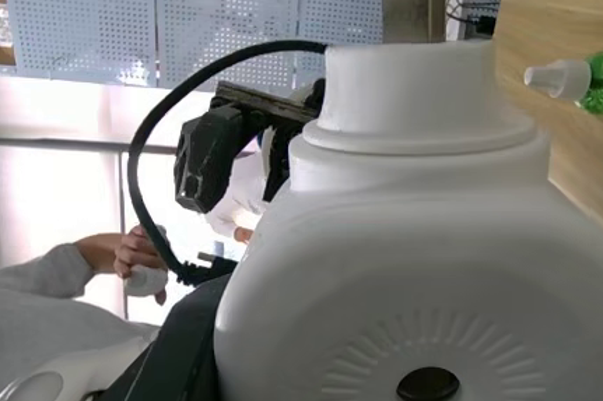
(1) Is the white cap at [564, 80] most distant from the right or left edge of the photo?
Solution: left
(2) To keep a napkin apart from the white cap at [564, 80], which side of the photo, left or right, should it be placed on?
Solution: left
